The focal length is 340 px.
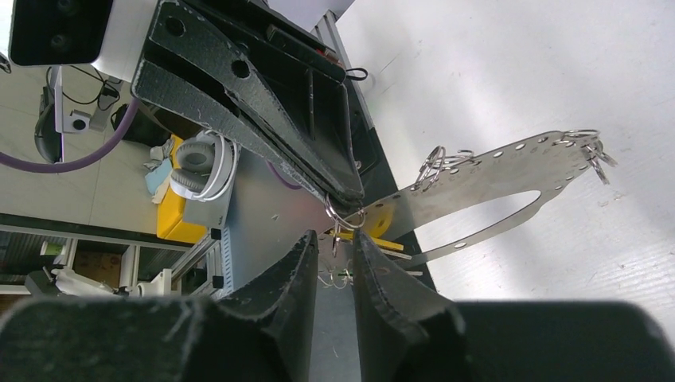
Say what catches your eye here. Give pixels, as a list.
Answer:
- keyring [466, 153]

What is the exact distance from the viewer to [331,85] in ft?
0.660

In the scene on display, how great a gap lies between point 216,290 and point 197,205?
287 millimetres

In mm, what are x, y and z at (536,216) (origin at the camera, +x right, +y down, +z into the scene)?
(199, 22, 342)

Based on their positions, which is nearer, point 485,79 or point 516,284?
point 516,284

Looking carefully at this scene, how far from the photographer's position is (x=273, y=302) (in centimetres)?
7.2

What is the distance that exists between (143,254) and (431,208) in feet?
9.459

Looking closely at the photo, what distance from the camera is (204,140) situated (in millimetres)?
877

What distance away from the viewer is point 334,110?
0.197 m

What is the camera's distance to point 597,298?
0.960ft

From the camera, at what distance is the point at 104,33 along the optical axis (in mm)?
164

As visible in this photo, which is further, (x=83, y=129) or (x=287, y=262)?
(x=83, y=129)

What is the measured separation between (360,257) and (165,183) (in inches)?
106.24

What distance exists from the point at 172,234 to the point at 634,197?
8.555 ft

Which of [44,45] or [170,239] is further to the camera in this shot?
[170,239]

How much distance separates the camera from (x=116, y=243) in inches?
92.58

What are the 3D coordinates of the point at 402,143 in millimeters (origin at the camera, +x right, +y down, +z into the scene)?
(92, -72, 494)

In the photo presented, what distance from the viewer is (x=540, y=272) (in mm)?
327
